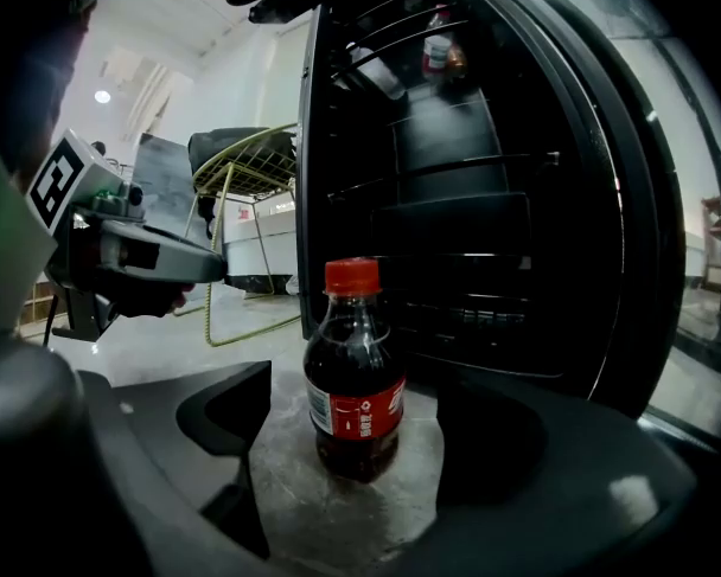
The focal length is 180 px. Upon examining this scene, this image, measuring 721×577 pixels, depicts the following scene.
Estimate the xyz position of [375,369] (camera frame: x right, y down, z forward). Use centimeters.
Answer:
(0.7, 3.9, 8.2)

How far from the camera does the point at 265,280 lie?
0.86 meters

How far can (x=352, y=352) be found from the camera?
8.4 cm

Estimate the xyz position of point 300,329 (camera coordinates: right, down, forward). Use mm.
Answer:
(-143, 101, 413)

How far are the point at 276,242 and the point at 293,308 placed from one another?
40.4 cm

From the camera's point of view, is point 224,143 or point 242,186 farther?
point 242,186

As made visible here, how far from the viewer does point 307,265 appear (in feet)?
0.86

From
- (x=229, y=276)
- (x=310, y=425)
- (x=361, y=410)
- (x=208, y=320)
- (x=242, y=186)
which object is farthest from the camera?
(x=229, y=276)

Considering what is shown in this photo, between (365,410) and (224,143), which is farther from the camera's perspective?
(224,143)

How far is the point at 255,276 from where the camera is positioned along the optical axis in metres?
0.88

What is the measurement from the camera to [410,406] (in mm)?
187

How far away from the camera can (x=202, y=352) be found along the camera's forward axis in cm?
28.5

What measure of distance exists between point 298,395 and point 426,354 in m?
0.17

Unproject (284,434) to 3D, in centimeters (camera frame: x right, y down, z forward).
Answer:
(-7.6, 15.1, 14.7)

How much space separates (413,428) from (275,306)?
1.959 feet

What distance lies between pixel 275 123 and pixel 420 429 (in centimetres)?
147.6

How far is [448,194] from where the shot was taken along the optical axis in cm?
40.4

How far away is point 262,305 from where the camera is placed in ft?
2.10

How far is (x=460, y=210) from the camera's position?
28.4 centimetres

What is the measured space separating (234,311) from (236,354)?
1.147 ft

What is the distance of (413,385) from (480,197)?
31.8 centimetres

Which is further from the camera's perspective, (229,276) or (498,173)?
(229,276)

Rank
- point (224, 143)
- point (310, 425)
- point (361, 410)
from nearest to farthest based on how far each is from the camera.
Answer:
point (361, 410), point (310, 425), point (224, 143)
